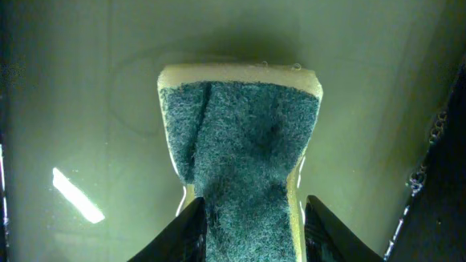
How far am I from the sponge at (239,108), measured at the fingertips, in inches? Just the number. 1.5
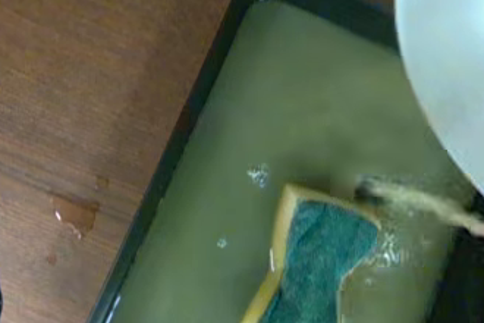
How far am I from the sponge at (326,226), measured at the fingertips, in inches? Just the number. 6.8
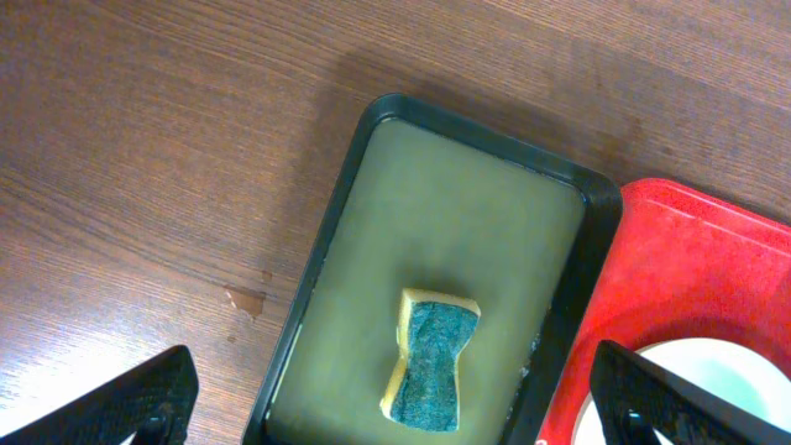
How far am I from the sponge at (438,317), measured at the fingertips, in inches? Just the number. 7.3
